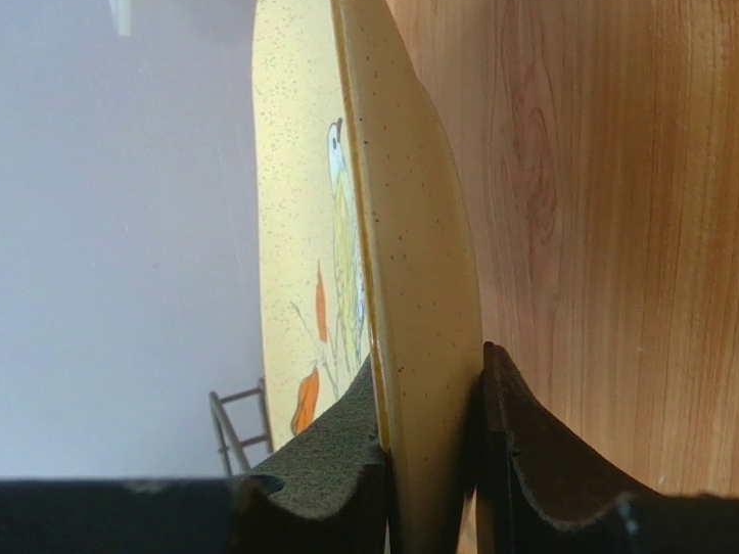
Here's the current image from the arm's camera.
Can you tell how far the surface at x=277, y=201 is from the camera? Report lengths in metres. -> Roughly 0.256 metres.
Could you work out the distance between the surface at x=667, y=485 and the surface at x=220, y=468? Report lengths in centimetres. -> Around 47.6 centimetres.
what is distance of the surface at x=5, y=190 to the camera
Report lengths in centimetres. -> Close to 47.4 centimetres.
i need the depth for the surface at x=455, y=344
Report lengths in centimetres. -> It's 10.9 centimetres away.
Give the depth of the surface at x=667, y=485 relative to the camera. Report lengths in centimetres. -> About 19.4 centimetres from the camera.
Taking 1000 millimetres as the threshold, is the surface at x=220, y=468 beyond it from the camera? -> No.
